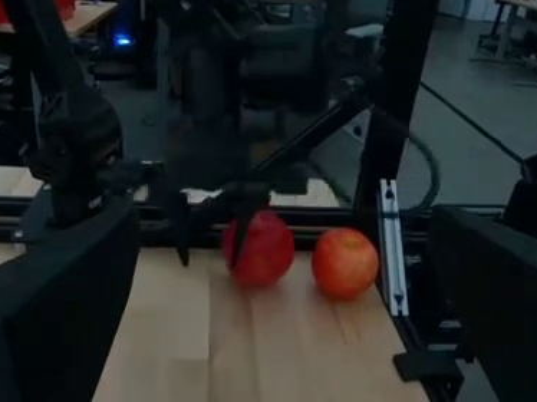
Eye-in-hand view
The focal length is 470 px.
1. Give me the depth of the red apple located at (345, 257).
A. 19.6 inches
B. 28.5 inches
A
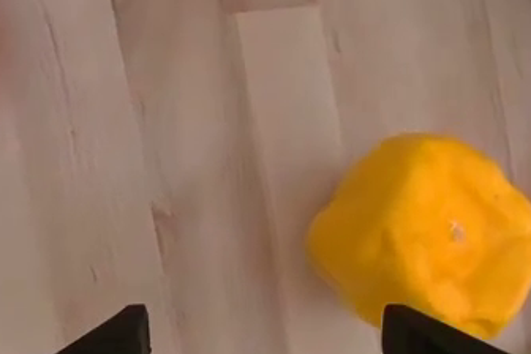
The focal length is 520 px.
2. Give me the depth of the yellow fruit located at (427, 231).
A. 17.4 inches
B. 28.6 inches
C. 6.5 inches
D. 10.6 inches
C
